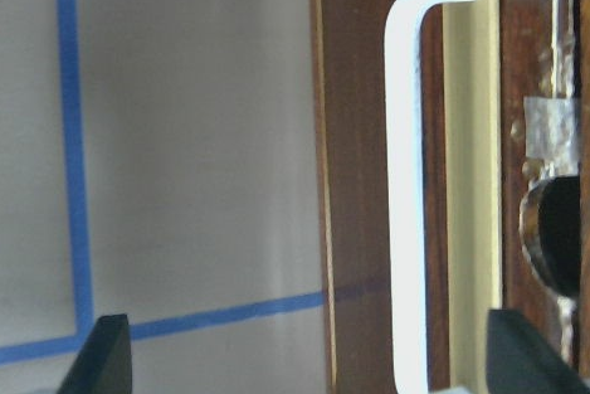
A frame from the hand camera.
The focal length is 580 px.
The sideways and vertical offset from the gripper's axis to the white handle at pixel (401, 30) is 3.8 cm to the right and 8.2 cm up.
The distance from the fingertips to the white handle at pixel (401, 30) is 10.7 cm.
